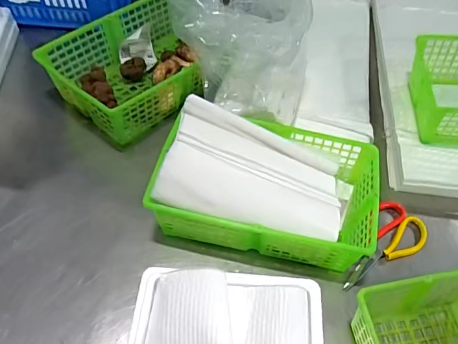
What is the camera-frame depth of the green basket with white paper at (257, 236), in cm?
66.1
